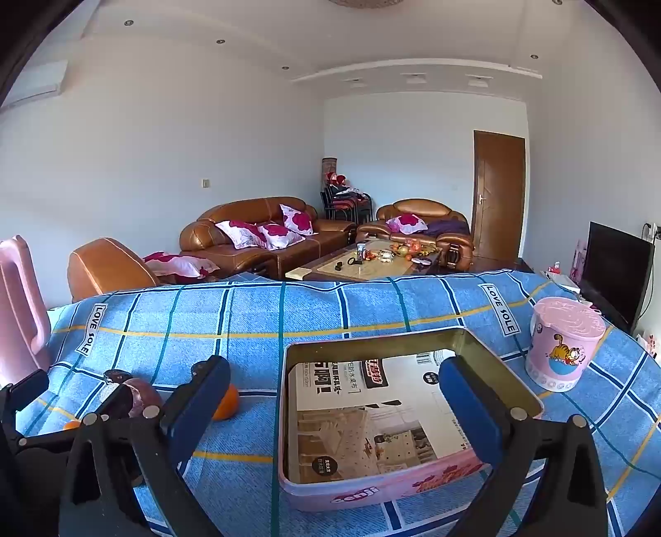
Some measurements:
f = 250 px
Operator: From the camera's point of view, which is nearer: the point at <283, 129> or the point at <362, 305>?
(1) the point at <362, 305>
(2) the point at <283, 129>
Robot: 1
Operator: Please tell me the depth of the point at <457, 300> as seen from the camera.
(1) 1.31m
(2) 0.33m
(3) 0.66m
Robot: 2
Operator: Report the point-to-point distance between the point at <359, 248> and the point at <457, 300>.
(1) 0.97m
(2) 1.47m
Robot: 2
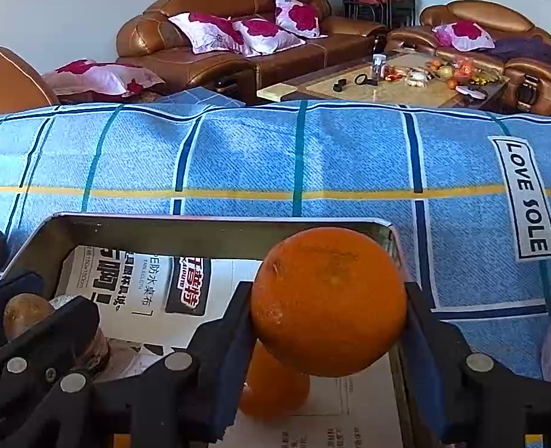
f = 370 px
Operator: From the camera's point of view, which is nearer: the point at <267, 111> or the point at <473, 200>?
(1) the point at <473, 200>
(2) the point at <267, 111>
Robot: 1
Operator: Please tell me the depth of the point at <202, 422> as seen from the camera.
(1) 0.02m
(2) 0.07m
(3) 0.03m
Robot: 2
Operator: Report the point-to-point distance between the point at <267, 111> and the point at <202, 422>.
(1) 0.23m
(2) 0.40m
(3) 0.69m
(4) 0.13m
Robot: 1
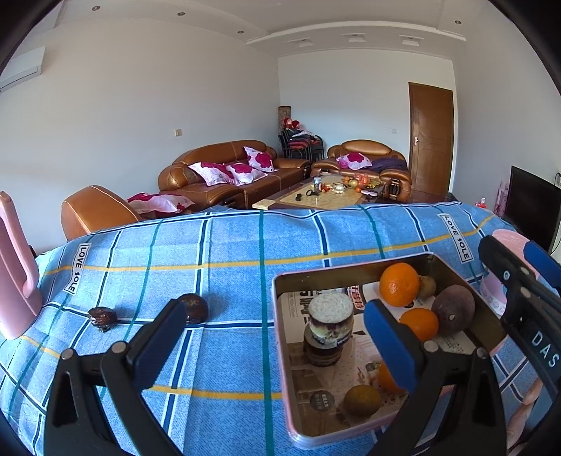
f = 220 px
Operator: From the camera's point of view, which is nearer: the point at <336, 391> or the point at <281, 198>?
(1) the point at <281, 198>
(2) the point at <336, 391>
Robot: 2
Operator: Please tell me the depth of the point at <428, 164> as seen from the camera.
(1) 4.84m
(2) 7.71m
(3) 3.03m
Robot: 3
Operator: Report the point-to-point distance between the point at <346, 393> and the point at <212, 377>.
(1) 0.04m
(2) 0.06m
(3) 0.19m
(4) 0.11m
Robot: 4
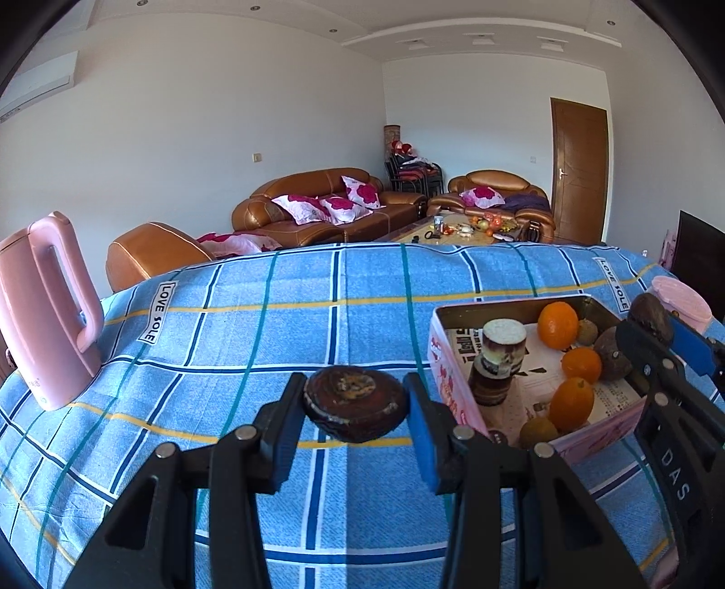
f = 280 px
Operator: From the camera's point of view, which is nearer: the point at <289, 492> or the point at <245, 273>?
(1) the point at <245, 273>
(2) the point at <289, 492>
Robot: 2
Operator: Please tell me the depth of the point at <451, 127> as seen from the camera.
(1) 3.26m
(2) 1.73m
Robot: 1
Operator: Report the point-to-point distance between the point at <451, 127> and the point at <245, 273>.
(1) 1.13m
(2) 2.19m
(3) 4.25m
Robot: 3
